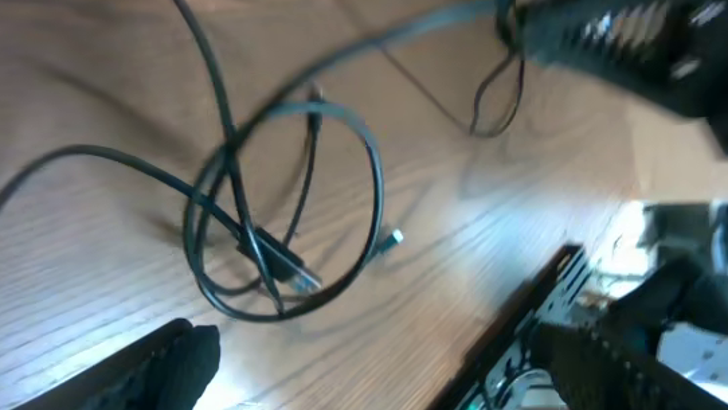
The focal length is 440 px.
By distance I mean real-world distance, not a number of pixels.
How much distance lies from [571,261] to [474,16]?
355 millimetres

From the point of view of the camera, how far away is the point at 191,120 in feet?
0.911

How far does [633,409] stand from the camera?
0.073 meters

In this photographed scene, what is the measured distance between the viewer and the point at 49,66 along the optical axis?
23.1cm

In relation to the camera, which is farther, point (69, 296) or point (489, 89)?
point (489, 89)

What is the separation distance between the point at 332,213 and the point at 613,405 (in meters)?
0.281

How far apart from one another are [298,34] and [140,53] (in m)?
0.117

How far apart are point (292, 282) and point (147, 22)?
0.189m

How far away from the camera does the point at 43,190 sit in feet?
0.748

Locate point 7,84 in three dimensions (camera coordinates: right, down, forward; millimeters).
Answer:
(-173, -59, 220)

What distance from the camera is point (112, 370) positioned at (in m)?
0.071

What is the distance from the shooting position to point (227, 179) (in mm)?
292

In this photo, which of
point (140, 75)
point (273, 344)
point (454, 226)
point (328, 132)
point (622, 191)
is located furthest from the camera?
point (622, 191)

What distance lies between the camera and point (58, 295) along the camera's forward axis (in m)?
0.232

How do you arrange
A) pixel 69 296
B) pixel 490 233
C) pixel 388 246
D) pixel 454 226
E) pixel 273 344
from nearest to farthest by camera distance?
pixel 69 296 → pixel 273 344 → pixel 388 246 → pixel 454 226 → pixel 490 233

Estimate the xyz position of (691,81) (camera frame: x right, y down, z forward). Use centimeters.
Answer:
(12.5, -4.7, 15.7)

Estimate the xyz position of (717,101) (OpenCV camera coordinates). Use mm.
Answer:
(136, -40, 157)

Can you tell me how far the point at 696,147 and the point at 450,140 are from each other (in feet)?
2.060

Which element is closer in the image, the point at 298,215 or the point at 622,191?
the point at 298,215

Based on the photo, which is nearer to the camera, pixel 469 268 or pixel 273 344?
pixel 273 344

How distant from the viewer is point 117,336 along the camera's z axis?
24.9 centimetres

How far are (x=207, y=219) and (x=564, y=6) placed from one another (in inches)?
9.09

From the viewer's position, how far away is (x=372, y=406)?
0.372 metres
